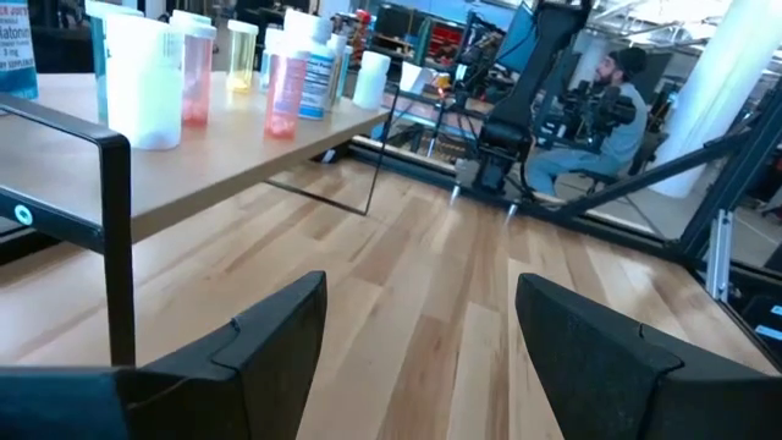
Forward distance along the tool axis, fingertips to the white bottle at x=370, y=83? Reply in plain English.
39.1 centimeters along the approach axis.

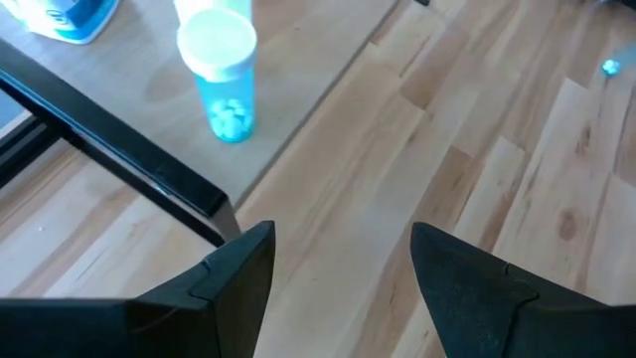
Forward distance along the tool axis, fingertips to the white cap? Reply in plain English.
2.4 centimeters along the approach axis.

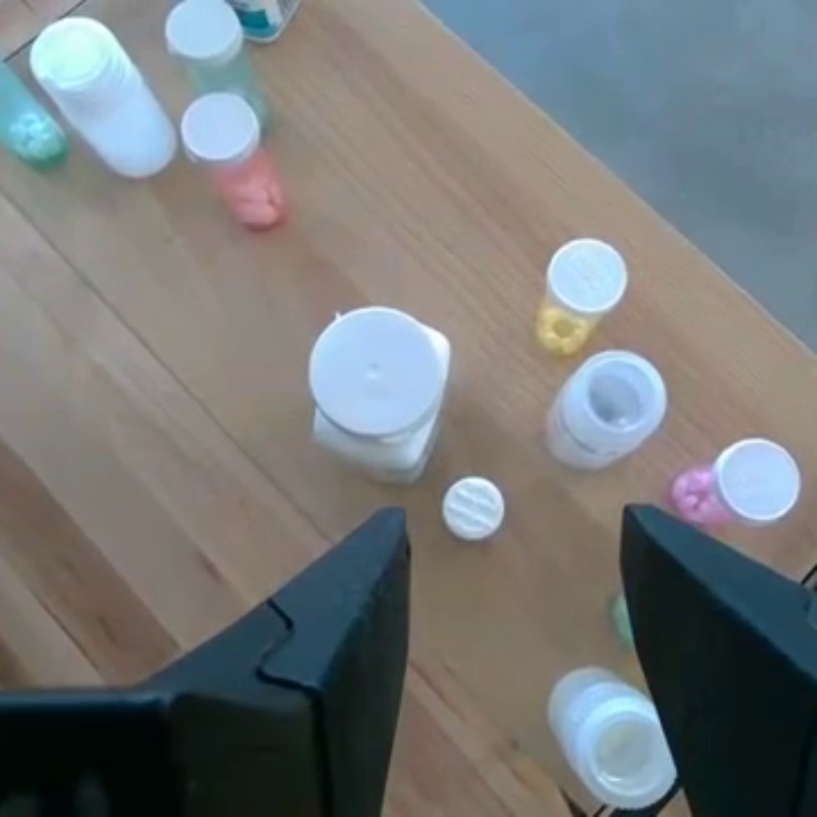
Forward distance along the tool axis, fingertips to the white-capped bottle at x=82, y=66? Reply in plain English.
19.1 centimeters along the approach axis.

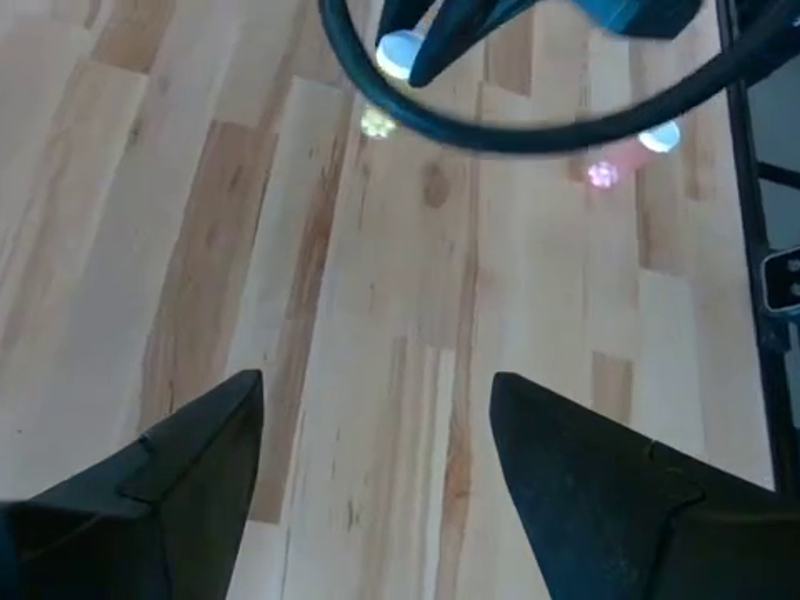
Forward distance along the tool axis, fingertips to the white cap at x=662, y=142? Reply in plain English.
25.5 centimeters along the approach axis.

